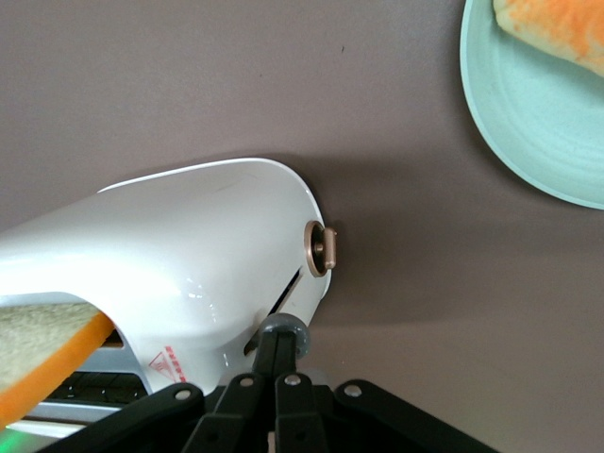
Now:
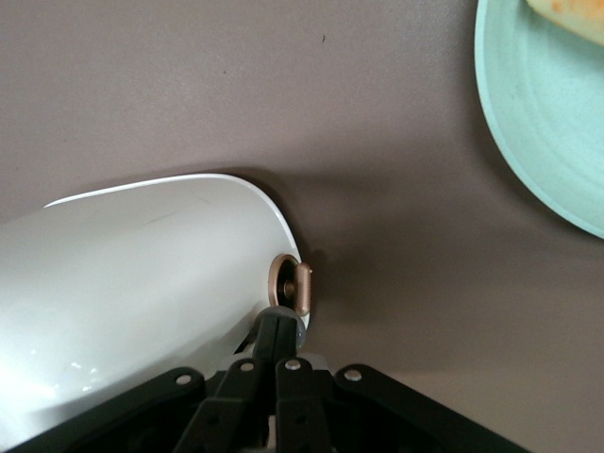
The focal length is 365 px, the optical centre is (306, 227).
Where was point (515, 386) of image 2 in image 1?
[498, 325]
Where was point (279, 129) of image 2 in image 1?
[306, 121]
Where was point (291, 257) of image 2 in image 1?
[318, 223]
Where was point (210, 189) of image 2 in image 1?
[254, 169]
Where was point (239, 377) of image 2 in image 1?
on the gripper
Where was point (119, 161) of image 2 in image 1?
[165, 151]
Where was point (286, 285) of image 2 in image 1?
[316, 246]
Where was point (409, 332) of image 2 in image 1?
[412, 285]
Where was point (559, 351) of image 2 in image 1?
[531, 293]
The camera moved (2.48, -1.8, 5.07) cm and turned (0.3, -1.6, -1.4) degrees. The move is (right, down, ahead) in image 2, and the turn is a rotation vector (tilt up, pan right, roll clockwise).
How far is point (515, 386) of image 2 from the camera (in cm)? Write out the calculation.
In image 1: (498, 325)
Lens distortion: small
Without the rotation = (498, 325) rotated by (-0.3, 1.6, 1.4) degrees = (509, 333)
Shift in y = 333 - 386 = -53 px
Pixels from centre = 333 - 227 = 106 px
Depth = (focal length * move down - pixels from centre * move ahead) / shift = (365 * (-1.8) - 106 * 5.07) / (-53) = (-657 - 537.42) / (-53) = -1194.42 / (-53) = 22.5 cm
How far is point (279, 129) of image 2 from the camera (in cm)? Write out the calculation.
In image 1: (306, 121)
Lens distortion: small
Without the rotation = (306, 121) rotated by (-0.3, 1.6, 1.4) degrees = (319, 123)
Shift in x = 319 - 279 = 40 px
Pixels from centre = 319 - 306 = 13 px
Depth = (focal length * move right - pixels from centre * move ahead) / shift = (365 * 2.48 - 13 * 5.07) / 40 = (905.2 - 65.91) / 40 = 839.29 / 40 = 21.0 cm
